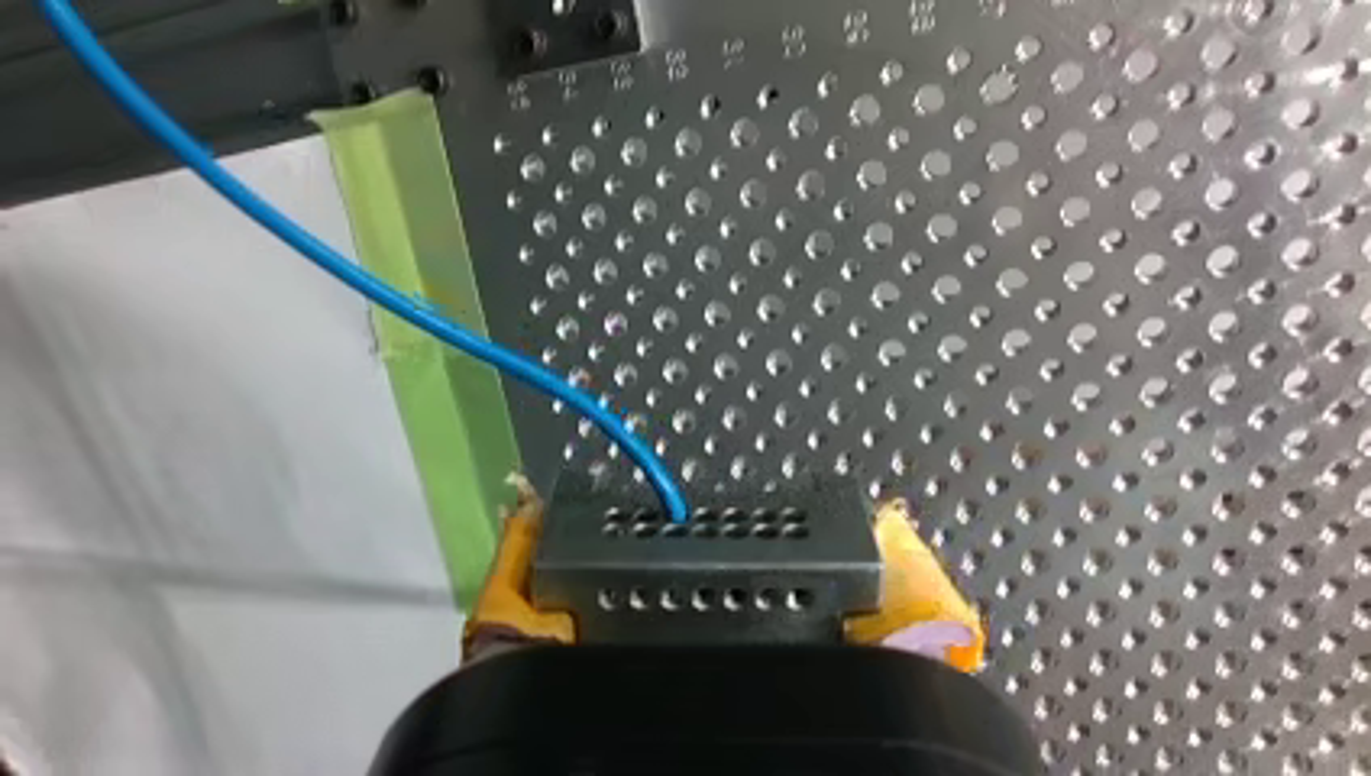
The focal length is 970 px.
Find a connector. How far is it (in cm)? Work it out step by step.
Position in the image: (706, 551)
Edges: (538, 554), (877, 554)
Span in pixels = 877 - 538 = 339 px
Physical span ≈ 4.0 cm
Depth = focal length × physical span / span in pixels = 970 × 4.0 / 339 = 11.4 cm
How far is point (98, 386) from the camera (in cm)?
46.7
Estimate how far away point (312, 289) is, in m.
0.401
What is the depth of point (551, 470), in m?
0.393
